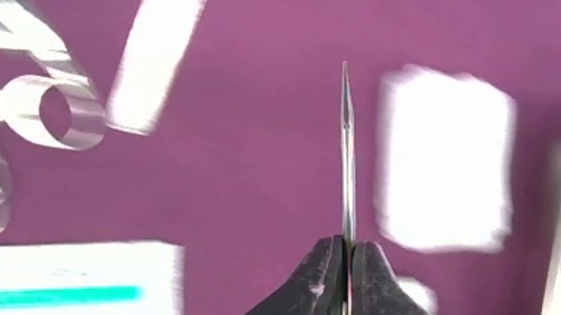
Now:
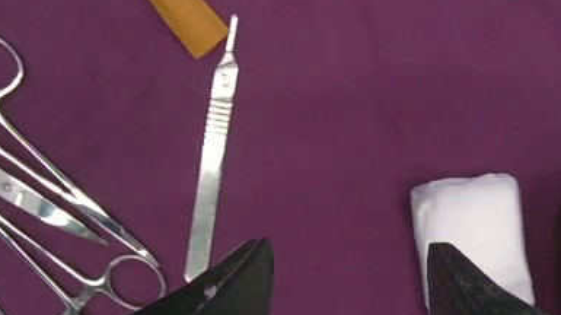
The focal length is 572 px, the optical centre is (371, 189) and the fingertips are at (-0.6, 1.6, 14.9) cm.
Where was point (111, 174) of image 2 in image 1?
out of view
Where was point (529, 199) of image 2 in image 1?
[525, 126]
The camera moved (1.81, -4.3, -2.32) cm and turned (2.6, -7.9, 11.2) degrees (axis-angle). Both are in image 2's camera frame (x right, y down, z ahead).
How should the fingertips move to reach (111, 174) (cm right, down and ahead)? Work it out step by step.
Match in image 1: out of view, so can't triangulate
Depth by eye ≈ 25.6 cm
Right of the camera = (x − centre x) × depth / focal length = (111 − 371) × 25.6 / 572 = -11.6 cm
Down from the camera = (y − centre y) × depth / focal length = (174 − 189) × 25.6 / 572 = -0.7 cm
Offset = (right, down, depth) − fingertips = (-11.6, -0.7, 25.6) − (-0.6, 1.6, 14.9) = (-11.0, -2.3, 10.7) cm
Between the fingers? no
